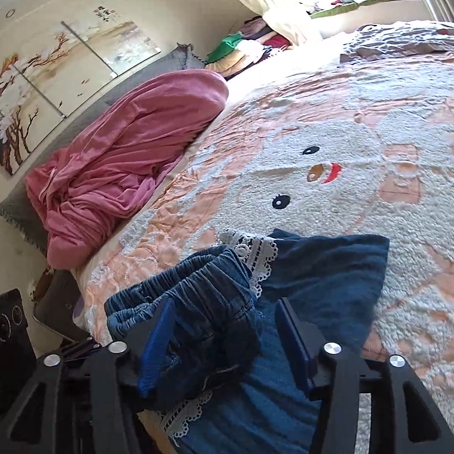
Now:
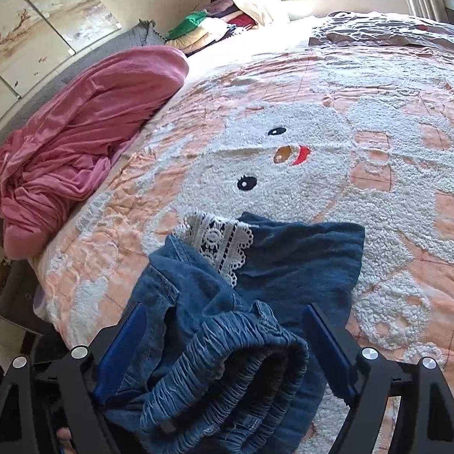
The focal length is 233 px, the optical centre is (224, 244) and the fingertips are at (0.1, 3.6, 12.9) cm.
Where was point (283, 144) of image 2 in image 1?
[316, 162]
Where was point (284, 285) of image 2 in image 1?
[306, 298]
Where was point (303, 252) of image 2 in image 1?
[325, 265]
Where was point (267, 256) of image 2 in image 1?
[291, 270]
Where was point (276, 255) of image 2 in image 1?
[300, 268]
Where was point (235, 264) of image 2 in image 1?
[261, 276]
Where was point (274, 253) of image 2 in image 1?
[298, 266]
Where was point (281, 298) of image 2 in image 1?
[302, 311]
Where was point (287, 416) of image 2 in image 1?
[294, 429]
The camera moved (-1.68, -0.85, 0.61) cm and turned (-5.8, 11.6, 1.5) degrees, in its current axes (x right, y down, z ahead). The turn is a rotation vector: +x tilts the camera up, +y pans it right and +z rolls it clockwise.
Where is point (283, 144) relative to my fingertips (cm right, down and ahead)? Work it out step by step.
Same point in image 1: (316, 162)
Lens distortion: too large to triangulate
Depth by eye: about 29.3 cm
Right of the camera: about 8.1 cm
Down from the camera: about -13.9 cm
Offset = (right, down, depth) - fingertips = (8.1, -13.9, 29.3) - (0.1, 3.6, 12.9) = (8.0, -17.5, 16.4) cm
Is that point where the fingertips would close? no
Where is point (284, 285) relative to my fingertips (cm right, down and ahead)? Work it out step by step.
Same point in image 1: (306, 298)
Lens distortion: too large to triangulate
Depth by eye: about 16.6 cm
Right of the camera = (x - centre x) * depth / focal length = (284 - 224) * 16.6 / 233 = 4.3 cm
Down from the camera = (y - centre y) * depth / focal length = (285 - 244) * 16.6 / 233 = 2.9 cm
Offset = (right, down, depth) - fingertips = (4.3, 2.9, 16.6) - (0.1, 3.6, 12.9) = (4.2, -0.7, 3.7) cm
Is that point where the fingertips would close? no
